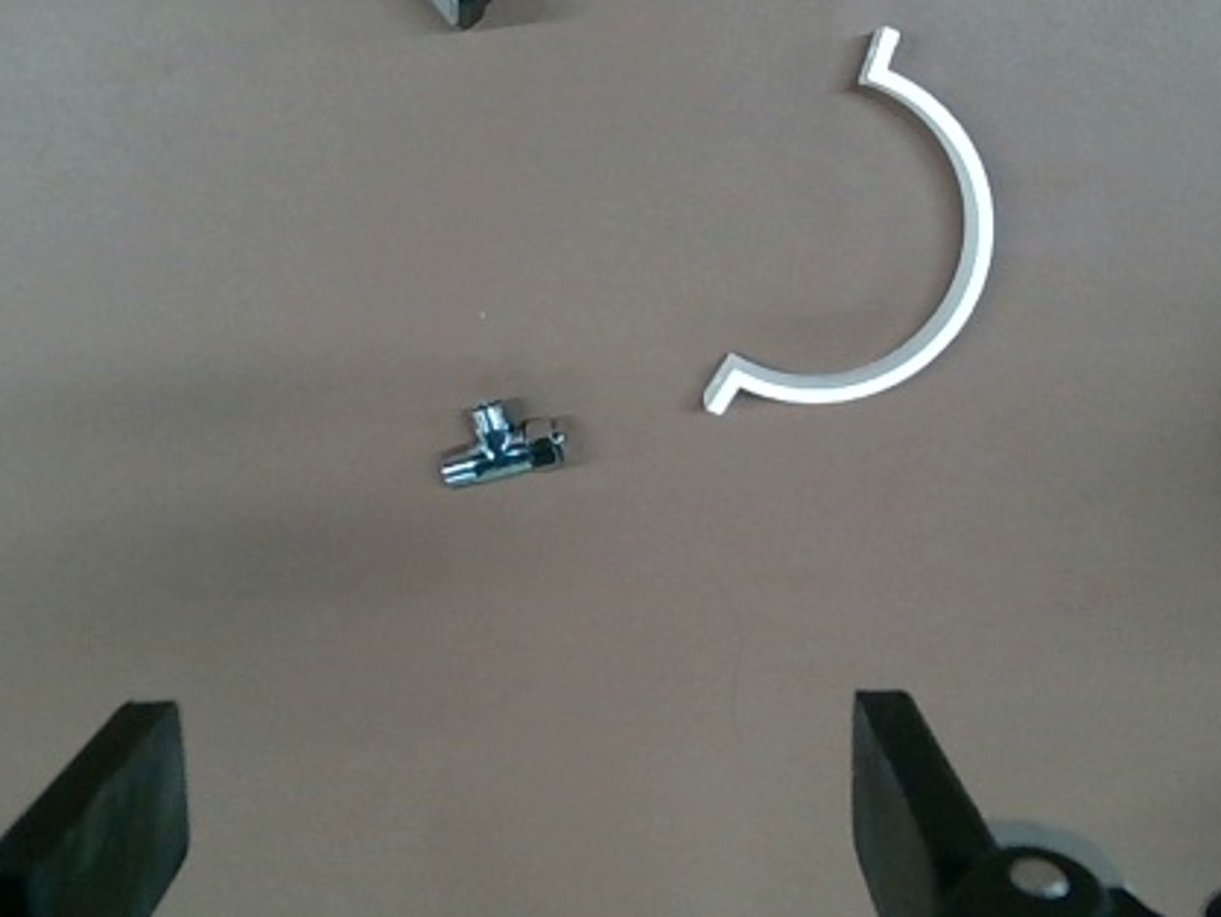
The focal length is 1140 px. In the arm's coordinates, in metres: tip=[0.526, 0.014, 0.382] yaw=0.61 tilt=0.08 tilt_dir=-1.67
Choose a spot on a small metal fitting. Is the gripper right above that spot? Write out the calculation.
Small metal fitting: at (512, 448)
Where the gripper would land: (615, 305)
Error right in the image ≈ -0.050 m
Error up in the image ≈ -0.066 m
Image right, in the arm's axes = (cos(yaw), sin(yaw)) = (cos(0.61), sin(0.61)) = (0.820, 0.573)
Image up, in the arm's axes = (-sin(yaw), cos(yaw)) = (-0.573, 0.820)
Move = error right × image right + error up × image up = -0.050 × (0.820, 0.573) + (-0.066) × (-0.573, 0.820) = (-0.003, -0.083) m
New position = tip + move = (0.526, 0.014) + (-0.003, -0.083) = (0.523, -0.069) m
Distance to move = √((-0.003)² + (-0.083)²) = 0.083 m
Lined up (within 0.02 m)? 0.083 ≥ 0.02, so no
